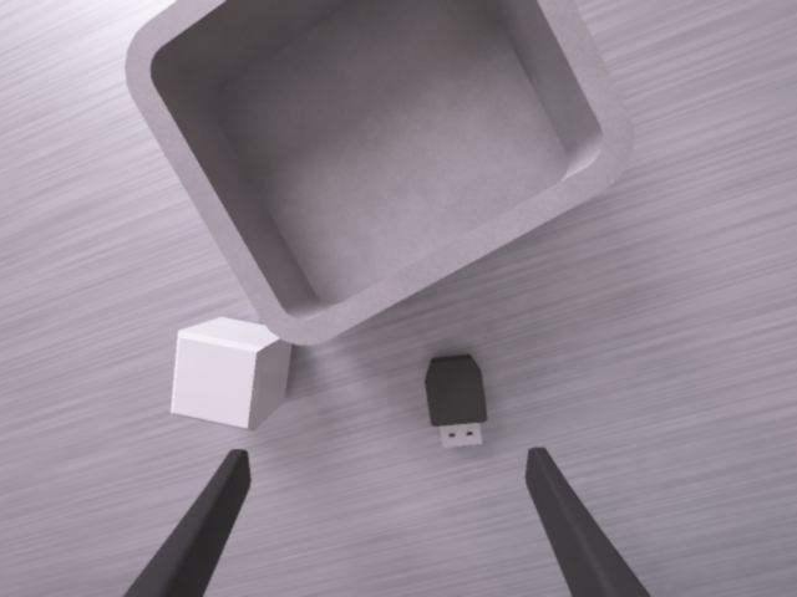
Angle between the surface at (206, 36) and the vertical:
0 deg
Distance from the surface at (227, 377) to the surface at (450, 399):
7.3 centimeters
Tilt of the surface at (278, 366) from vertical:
0 deg
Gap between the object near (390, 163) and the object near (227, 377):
1.0 centimeters
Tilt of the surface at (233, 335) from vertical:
1 deg
